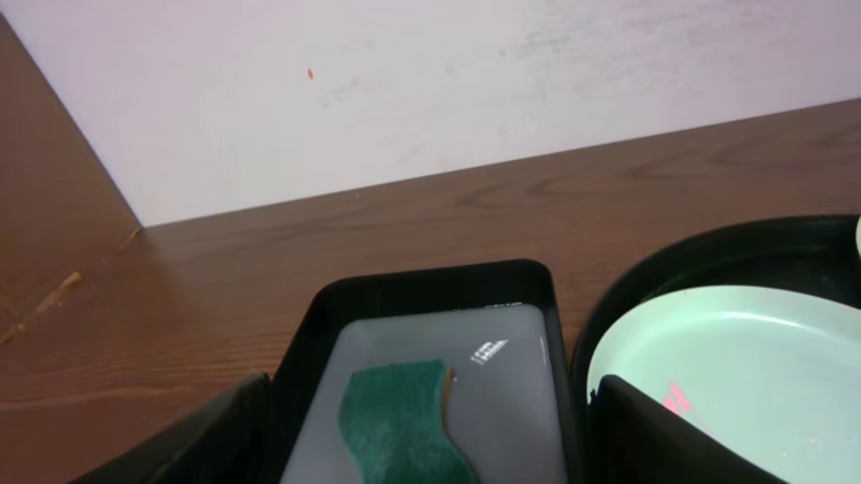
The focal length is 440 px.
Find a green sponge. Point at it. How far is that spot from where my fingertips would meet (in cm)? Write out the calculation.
Where the fingertips would meet: pixel (429, 396), depth ≈ 9.5 cm
Green sponge: pixel (402, 424), depth ≈ 24.7 cm
Ahead = object depth - fingertip depth = 24.7 - 9.5 = 15.2 cm
Right of the fingertips ≈ -1.6 cm
Down from the fingertips ≈ 7.0 cm
Straight-line distance = sqrt(ahead^2 + right^2 + down^2) = sqrt(15.2^2 + (-1.6)^2 + 7.0^2) = 16.8 cm
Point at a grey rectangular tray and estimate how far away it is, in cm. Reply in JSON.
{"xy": [511, 351], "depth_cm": 31.3}
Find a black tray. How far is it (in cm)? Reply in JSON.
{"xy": [728, 256], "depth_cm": 34.2}
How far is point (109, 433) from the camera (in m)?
0.333
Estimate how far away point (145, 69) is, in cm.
56.3
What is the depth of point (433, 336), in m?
0.344
